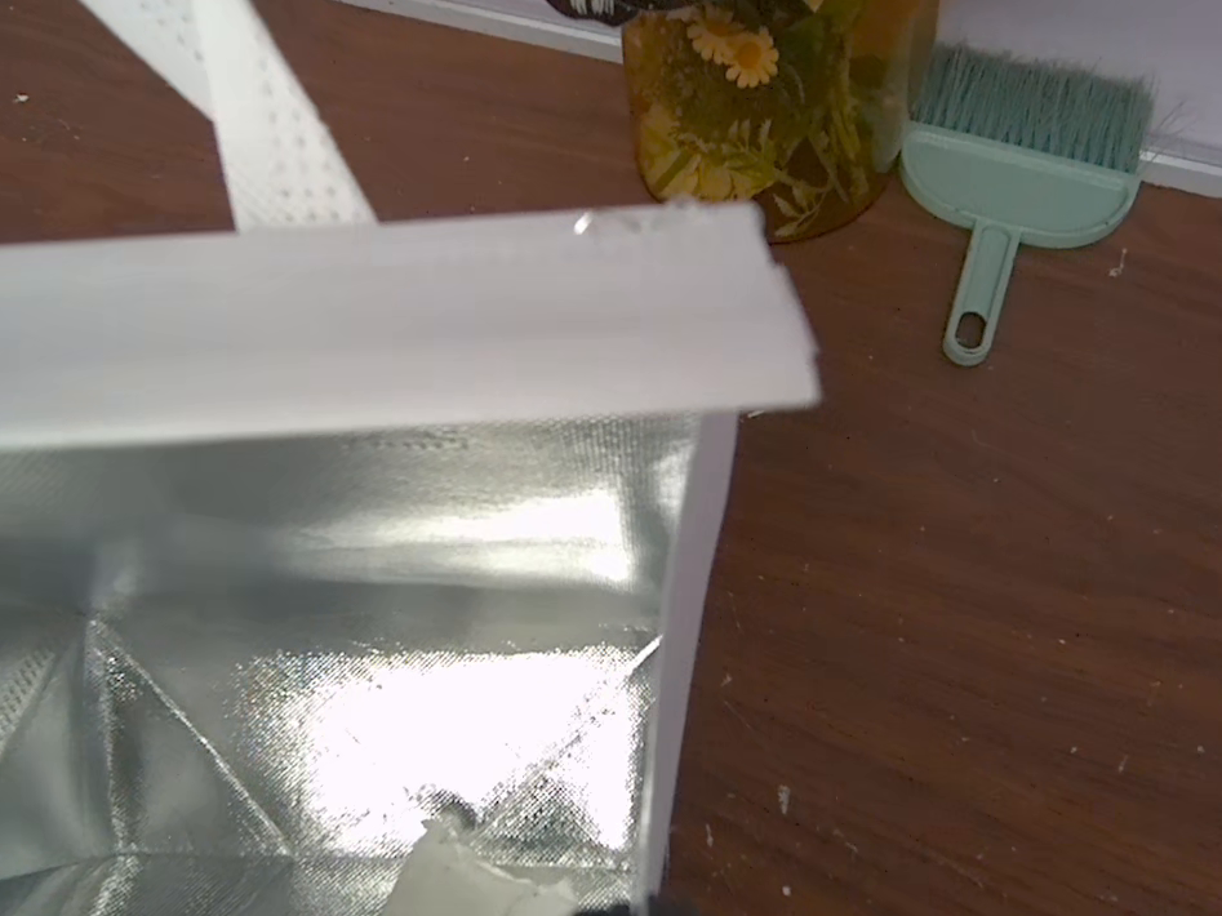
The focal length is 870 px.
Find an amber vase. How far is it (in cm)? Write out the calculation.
Position in the image: (777, 78)
Edges: (634, 121), (931, 48)
Apparent size = √((931 − 634)² + (121 − 48)²) = 306 px
Actual size ≈ 14.0 cm
Distance from the camera = focal length × actual size / apparent size = 870 × 14.0 / 306 = 39.8 cm
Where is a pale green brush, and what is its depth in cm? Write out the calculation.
Position in the image: (1026, 136)
Edges: (913, 195), (1108, 233)
Apparent size = √((1108 − 913)² + (233 − 195)²) = 199 px
Actual size ≈ 9.9 cm
Distance from the camera = focal length × actual size / apparent size = 870 × 9.9 / 199 = 43.3 cm
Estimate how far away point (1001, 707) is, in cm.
34.0
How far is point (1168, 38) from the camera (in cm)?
43.2
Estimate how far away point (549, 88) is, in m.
0.539
